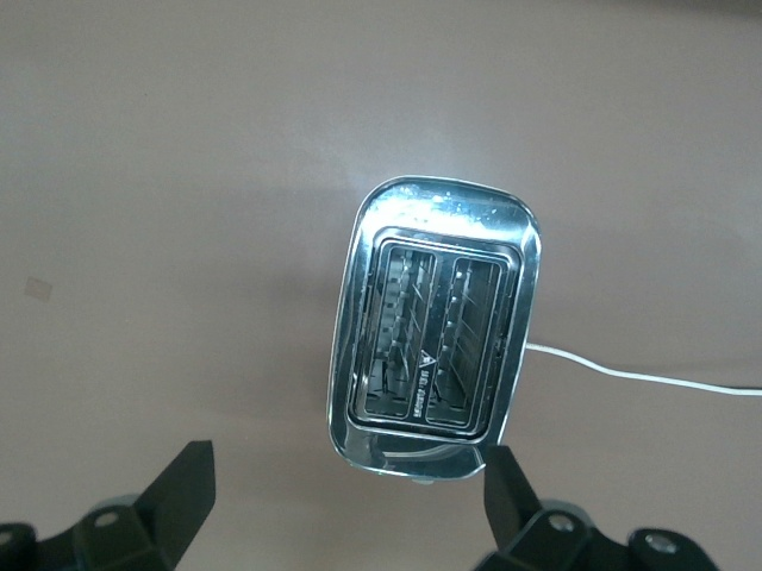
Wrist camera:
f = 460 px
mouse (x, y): not in frame
